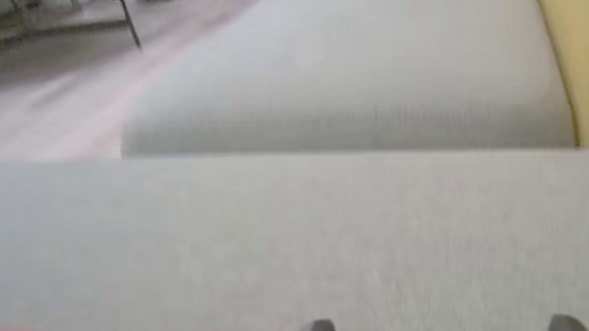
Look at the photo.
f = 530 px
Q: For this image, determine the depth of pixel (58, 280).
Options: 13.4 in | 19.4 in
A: 13.4 in
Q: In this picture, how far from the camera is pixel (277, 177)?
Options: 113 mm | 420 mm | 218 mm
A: 420 mm
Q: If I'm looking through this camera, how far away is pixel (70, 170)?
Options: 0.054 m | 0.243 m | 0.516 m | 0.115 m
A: 0.516 m
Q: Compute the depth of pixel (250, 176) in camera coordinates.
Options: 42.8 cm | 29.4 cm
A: 42.8 cm
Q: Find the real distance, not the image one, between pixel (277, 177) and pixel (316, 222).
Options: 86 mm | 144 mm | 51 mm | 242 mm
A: 86 mm
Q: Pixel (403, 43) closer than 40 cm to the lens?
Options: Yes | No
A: No
